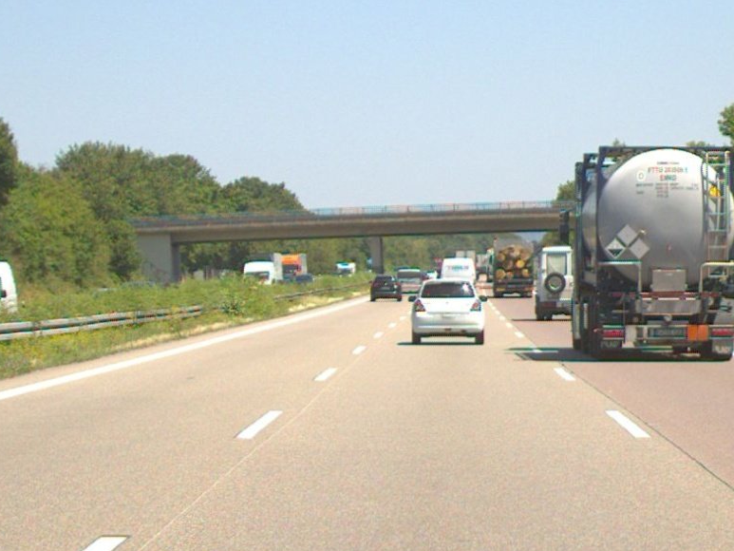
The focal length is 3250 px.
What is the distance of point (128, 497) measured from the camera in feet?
72.7

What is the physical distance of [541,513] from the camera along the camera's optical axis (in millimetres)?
20466

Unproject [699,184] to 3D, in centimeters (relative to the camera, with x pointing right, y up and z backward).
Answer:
(592, 160, -5790)

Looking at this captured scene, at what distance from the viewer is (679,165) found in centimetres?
5806

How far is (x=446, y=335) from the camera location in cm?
7488

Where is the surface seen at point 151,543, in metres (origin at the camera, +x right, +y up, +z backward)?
(-1.21, -1.50, -18.33)

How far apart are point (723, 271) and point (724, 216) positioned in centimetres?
99

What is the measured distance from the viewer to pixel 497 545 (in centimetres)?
1823

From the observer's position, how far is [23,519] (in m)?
20.2

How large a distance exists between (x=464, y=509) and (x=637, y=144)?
38197 millimetres

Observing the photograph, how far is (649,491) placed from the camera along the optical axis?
891 inches

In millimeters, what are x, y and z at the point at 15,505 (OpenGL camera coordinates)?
(-2273, -1477, -21121)

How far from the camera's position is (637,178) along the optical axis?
58.8m

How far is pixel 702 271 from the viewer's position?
57.9 m
